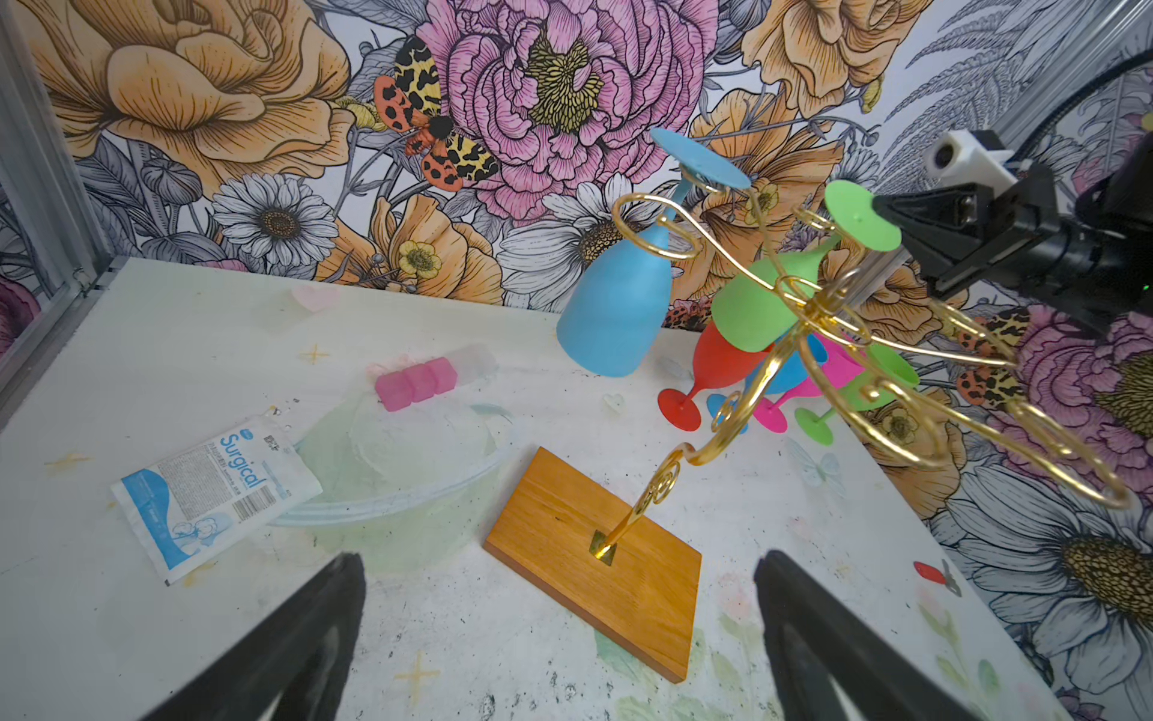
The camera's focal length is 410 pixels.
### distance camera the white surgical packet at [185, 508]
about 324 mm

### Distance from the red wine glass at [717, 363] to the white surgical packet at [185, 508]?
about 555 mm

